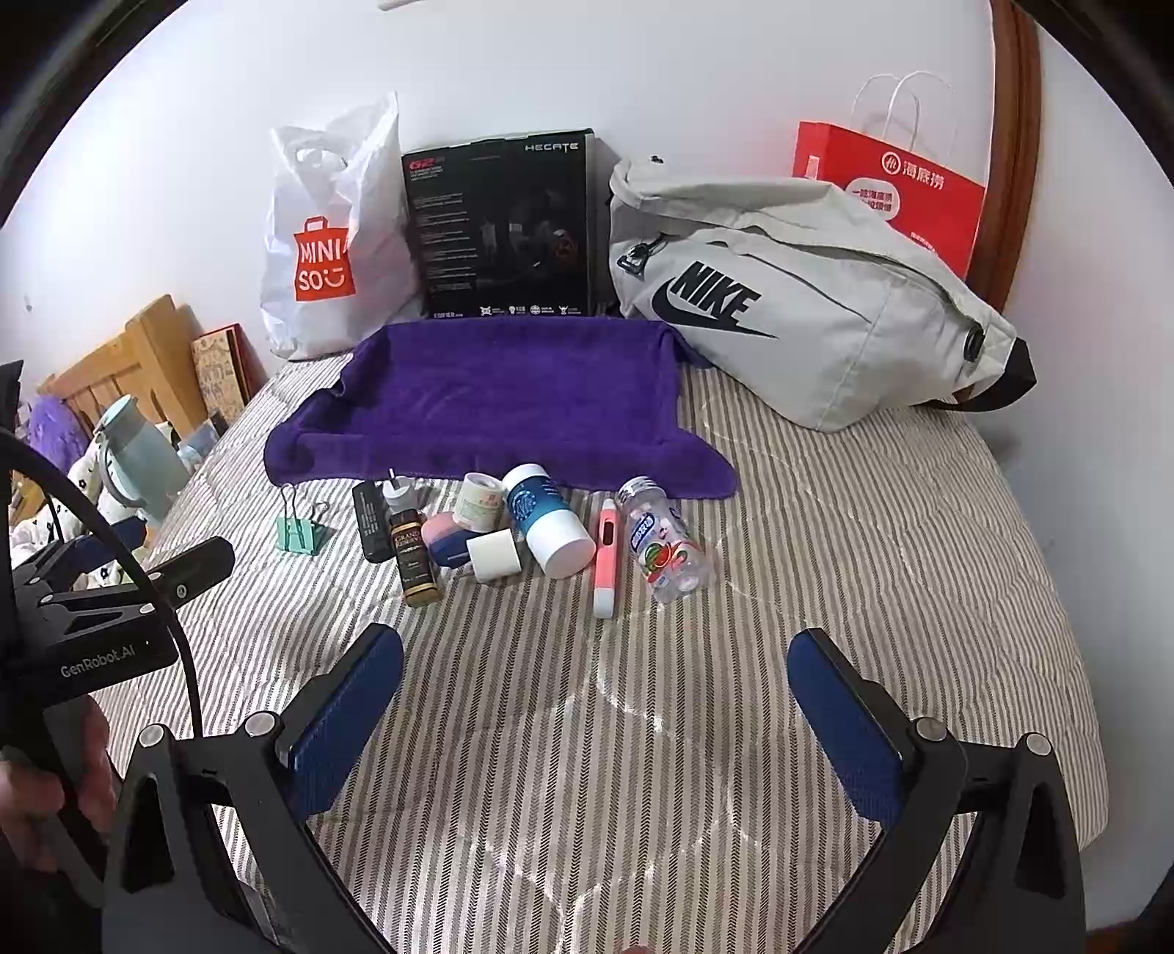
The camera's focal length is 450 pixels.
Packing a shelf left to right in the order shown in the photo, does the green binder clip near (299, 533) go in after or before the white charger plug near (494, 555)?

before

Splitting the image with a vertical line between the white charger plug near (494, 555) and the green binder clip near (299, 533), is the white charger plug near (494, 555) in the right or left part?

right

